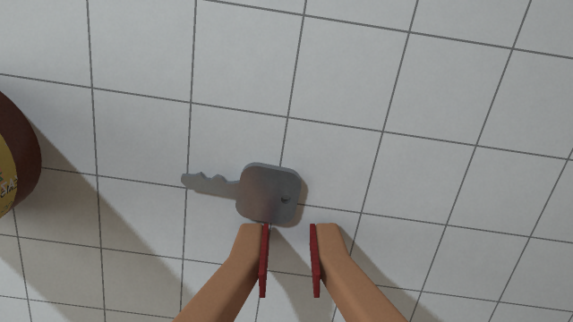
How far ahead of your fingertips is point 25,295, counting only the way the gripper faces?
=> 0.6 centimetres
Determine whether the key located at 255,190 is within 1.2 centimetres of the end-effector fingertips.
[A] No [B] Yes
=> A
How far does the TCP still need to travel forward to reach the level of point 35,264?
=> 0.5 centimetres
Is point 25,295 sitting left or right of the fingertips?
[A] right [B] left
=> B
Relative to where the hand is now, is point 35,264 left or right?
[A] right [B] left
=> B
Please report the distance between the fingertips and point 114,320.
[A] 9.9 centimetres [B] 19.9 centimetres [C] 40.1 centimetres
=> A
